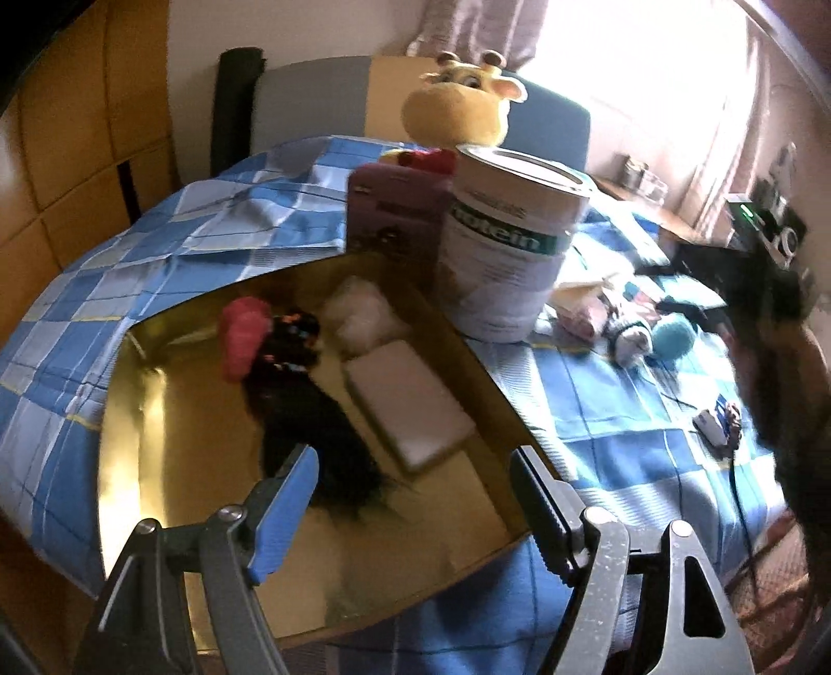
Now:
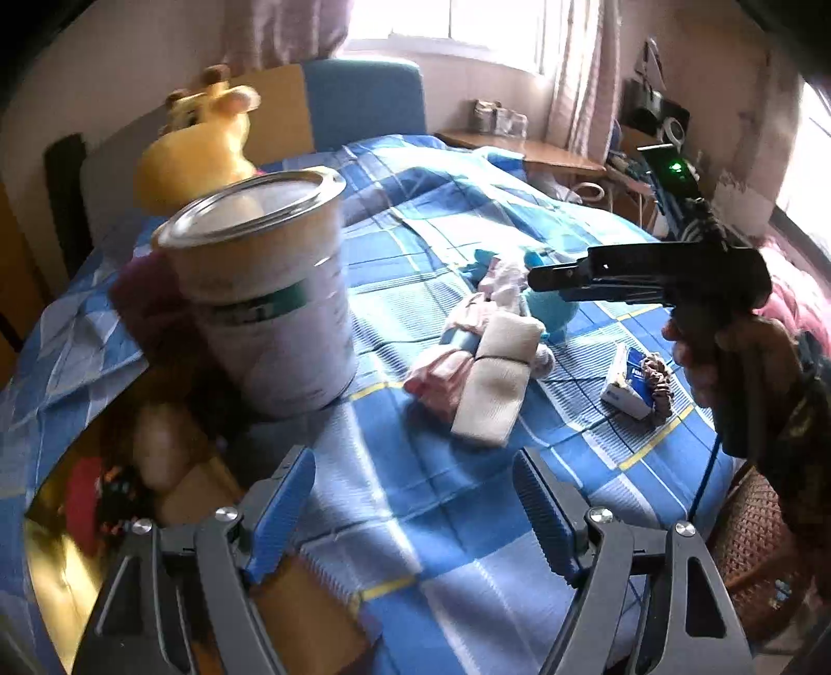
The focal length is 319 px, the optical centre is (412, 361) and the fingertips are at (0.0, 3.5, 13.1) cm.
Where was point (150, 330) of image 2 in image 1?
[371, 224]
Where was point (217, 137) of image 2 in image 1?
[495, 108]
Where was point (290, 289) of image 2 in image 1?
[551, 239]
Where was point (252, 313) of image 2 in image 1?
[522, 241]
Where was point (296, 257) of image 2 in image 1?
[565, 220]
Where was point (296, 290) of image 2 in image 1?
[554, 242]
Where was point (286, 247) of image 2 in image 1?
[563, 210]
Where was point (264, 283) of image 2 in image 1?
[540, 224]
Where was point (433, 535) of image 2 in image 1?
[582, 459]
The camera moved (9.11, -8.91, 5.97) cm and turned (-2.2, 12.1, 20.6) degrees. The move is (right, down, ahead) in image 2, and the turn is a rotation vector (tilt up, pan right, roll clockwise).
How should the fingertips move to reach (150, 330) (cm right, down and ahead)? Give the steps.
Same point in image 1: (371, 224)
Lens distortion: too large to triangulate
Estimated depth ≈ 21.9 cm
Right of the camera ≈ -24.0 cm
Down from the camera ≈ -2.9 cm
Offset = (right, down, depth) − fingertips = (-24.0, -2.9, 21.9) − (0.0, 3.5, 13.1) = (-24.0, -6.4, 8.8) cm
Between the fingers? no
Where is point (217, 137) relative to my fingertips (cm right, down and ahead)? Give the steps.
Same point in image 1: (495, 108)
Lens distortion: too large to triangulate
Estimated depth ≈ 16.7 cm
Right of the camera ≈ -15.2 cm
Down from the camera ≈ -17.5 cm
Offset = (right, down, depth) − fingertips = (-15.2, -17.5, 16.7) − (0.0, 3.5, 13.1) = (-15.2, -21.0, 3.6) cm
Between the fingers? no
